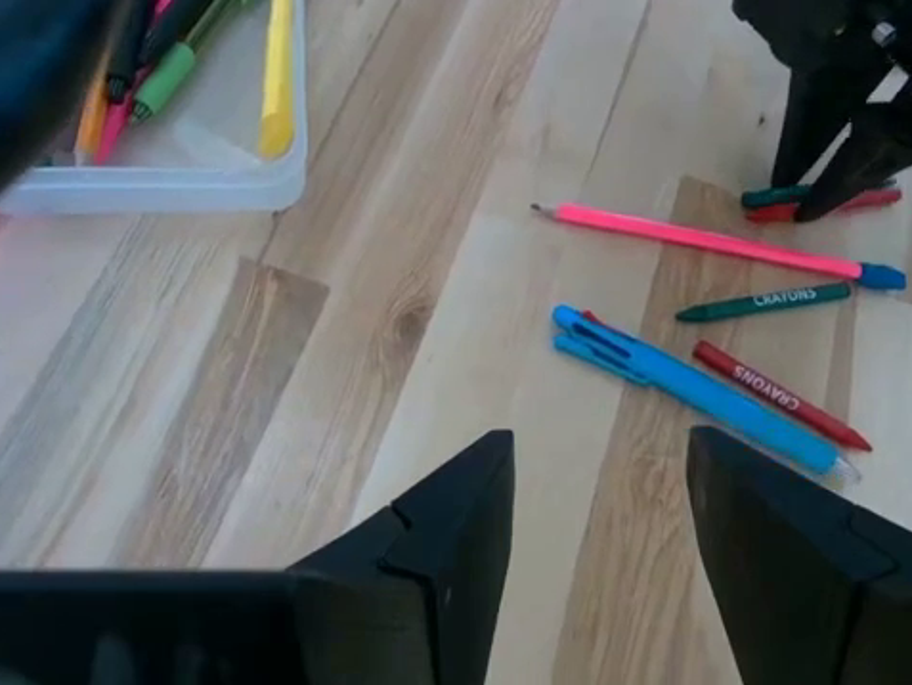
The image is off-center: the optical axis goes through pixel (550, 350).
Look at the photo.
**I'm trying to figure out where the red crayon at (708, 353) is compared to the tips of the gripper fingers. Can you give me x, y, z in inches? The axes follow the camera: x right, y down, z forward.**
2.4, -0.7, 6.4

